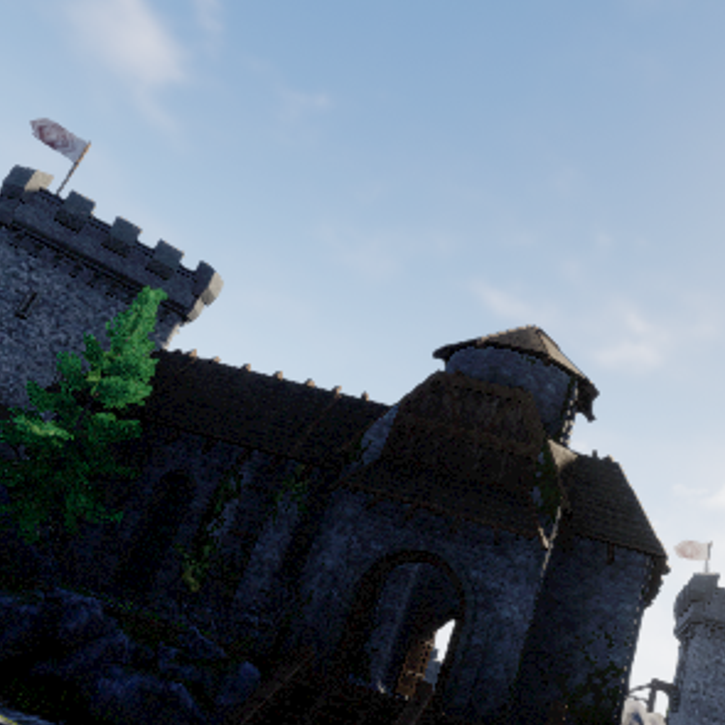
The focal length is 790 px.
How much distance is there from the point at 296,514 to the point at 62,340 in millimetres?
24076

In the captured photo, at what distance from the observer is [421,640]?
31.2m

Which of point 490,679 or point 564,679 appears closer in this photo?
point 490,679

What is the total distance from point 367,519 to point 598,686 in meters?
8.24

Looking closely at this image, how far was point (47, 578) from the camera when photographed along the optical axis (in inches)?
1042

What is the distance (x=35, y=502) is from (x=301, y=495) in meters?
7.43

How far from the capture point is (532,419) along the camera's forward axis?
22.7 meters

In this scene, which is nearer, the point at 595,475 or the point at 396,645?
the point at 595,475

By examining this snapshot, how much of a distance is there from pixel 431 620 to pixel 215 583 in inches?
382

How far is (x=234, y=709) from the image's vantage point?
57.8ft

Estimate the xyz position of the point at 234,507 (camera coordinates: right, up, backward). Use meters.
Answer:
(-3.82, -4.76, -27.01)

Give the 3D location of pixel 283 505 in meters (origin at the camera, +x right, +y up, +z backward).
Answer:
(-2.25, -4.67, -26.61)

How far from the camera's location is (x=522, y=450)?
22379 mm

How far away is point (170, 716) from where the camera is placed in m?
16.9

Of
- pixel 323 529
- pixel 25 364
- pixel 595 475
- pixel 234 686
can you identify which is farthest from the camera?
pixel 25 364

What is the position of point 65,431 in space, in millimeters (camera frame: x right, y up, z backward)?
(-8237, -2032, -25125)

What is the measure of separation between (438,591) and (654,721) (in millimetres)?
9884

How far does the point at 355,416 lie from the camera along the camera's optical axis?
28.6m

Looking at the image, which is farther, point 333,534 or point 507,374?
point 507,374

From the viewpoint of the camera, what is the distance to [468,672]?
2030cm

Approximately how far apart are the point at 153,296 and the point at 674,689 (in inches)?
1768

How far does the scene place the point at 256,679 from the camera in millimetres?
18334

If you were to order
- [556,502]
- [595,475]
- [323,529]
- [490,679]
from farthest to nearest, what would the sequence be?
[595,475] > [323,529] > [556,502] > [490,679]
